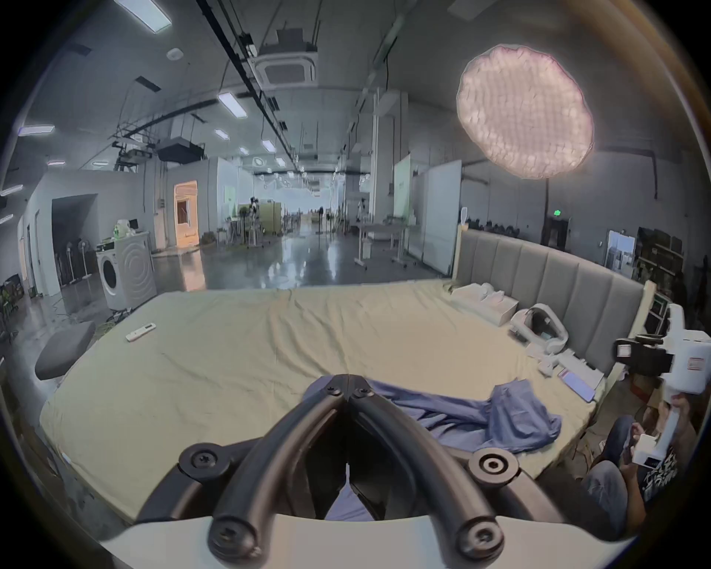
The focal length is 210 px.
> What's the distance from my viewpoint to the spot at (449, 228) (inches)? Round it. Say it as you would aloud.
One hundred fourteen inches.
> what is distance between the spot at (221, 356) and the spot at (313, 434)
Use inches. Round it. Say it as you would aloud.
Twenty-five inches.
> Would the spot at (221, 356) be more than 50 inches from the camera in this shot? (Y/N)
N.
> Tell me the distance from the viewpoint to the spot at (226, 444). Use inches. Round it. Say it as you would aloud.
Eleven inches.
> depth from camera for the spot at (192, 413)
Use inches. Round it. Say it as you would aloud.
Thirteen inches.
